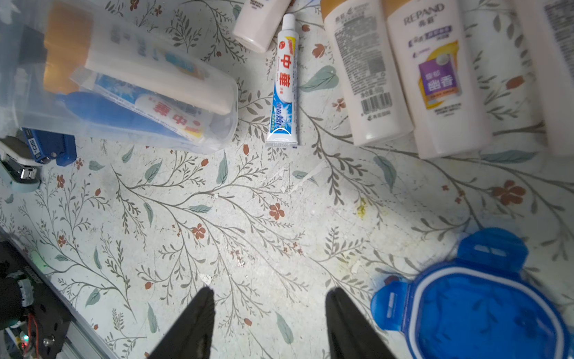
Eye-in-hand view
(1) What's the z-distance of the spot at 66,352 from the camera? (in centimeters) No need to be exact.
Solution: 30 cm.
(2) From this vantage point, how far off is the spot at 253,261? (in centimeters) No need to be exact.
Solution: The camera is 22 cm from the spot at 253,261.
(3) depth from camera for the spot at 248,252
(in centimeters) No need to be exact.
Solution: Close to 22 cm.
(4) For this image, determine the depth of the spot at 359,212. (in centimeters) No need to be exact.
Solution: 19 cm, roughly.
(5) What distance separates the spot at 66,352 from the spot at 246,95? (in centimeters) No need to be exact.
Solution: I get 40 cm.
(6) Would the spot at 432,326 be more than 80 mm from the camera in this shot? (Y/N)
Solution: Y.
